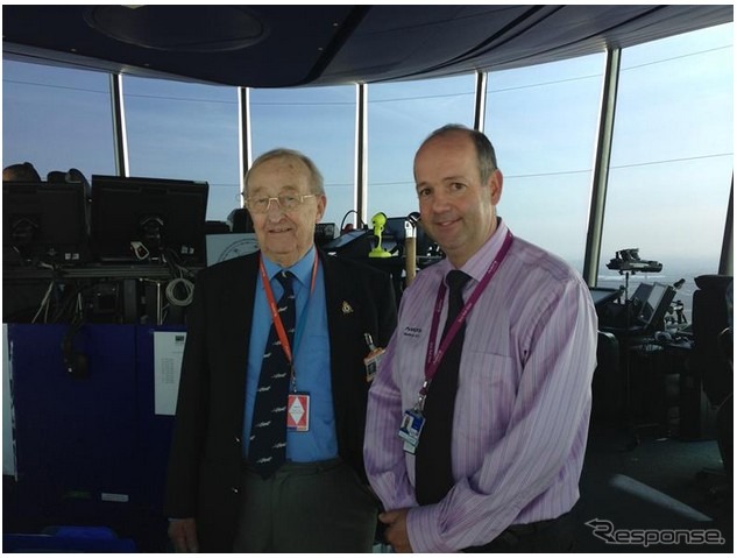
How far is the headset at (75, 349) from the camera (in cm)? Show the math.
Edges: (71, 322), (78, 378)
True span ≈ 22.8 cm
Apparent span = √((78 - 71)² + (378 - 322)²) = 56 px
Focal length ≈ 570 px
Distance from the camera = focal length × true span / apparent span = 570 × 22.8 / 56 = 232.1 cm
